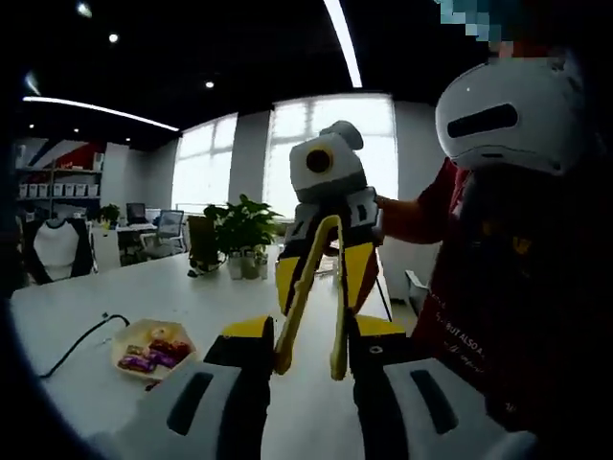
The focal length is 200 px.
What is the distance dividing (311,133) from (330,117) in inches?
13.31

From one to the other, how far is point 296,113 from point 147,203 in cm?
407.4

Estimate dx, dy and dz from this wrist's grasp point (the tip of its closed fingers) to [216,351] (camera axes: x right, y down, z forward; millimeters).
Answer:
(-39, 3, -56)

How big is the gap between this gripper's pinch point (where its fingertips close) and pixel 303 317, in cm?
46.9

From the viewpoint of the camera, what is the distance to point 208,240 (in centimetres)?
90.9

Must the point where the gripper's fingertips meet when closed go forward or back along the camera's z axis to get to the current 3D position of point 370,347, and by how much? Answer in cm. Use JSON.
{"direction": "back", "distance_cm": 5.2}

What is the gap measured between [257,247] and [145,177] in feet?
16.362

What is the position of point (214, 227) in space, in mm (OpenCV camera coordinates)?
(-485, -1, 914)

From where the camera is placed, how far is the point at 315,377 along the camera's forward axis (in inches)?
11.94

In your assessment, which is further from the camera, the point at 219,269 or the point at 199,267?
the point at 219,269

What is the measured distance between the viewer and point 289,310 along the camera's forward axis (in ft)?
0.403

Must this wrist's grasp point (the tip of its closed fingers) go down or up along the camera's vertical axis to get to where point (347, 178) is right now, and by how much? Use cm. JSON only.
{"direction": "up", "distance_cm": 9.9}

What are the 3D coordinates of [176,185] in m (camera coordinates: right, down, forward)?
(-2.693, -0.840, 3.285)

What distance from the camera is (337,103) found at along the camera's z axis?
7.532 ft

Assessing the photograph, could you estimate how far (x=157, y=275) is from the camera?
679 millimetres

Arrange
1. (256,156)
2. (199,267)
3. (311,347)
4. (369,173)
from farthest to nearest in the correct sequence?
(256,156) → (369,173) → (199,267) → (311,347)

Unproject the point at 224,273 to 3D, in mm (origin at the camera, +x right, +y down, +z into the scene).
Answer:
(-406, 212, 856)

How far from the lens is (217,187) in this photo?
2.946 meters

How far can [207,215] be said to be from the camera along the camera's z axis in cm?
85.9

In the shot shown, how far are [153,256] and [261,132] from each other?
2274 millimetres

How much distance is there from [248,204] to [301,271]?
2.676ft

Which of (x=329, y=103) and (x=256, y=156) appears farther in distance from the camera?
(x=256, y=156)

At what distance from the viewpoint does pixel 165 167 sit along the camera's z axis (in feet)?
11.092

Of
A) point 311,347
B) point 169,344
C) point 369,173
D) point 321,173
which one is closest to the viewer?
point 321,173

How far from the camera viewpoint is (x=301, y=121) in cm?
246.0

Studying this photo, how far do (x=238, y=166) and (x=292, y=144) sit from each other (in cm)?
86.1

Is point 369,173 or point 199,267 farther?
point 369,173
